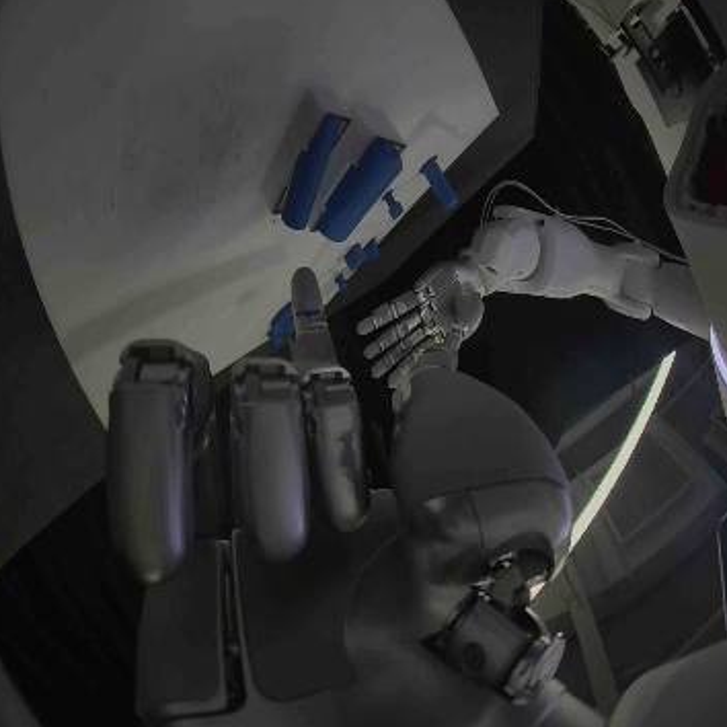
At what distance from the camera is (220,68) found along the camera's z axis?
0.205 feet

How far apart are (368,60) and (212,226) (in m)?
0.10

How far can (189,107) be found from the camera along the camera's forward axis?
0.07m

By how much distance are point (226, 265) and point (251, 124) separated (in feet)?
0.30

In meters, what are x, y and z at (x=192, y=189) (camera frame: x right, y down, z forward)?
(-0.076, -0.059, 0.098)

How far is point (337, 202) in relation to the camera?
0.509 ft

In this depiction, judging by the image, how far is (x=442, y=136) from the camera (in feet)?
0.70

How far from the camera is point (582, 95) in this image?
0.68m

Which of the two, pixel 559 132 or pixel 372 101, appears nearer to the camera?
pixel 372 101

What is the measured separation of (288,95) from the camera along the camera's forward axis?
0.09m

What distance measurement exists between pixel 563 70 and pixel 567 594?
2848 mm

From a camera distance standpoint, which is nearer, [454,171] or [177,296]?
[177,296]

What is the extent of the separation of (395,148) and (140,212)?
0.14m

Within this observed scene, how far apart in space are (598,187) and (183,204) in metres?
1.34

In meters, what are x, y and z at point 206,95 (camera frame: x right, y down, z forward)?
(-0.055, -0.071, 0.067)

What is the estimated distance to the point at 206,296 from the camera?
15.9 centimetres

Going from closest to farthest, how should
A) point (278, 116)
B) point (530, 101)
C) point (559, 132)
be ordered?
point (278, 116), point (530, 101), point (559, 132)

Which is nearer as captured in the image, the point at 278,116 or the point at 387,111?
the point at 278,116

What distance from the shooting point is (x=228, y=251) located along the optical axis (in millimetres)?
157

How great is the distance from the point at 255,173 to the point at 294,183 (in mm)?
22

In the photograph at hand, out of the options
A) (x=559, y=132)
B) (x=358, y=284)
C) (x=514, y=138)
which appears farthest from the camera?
(x=559, y=132)

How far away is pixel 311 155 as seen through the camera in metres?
0.11

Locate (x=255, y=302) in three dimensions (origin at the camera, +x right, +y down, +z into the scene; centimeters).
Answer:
(-10.1, -4.4, 24.6)
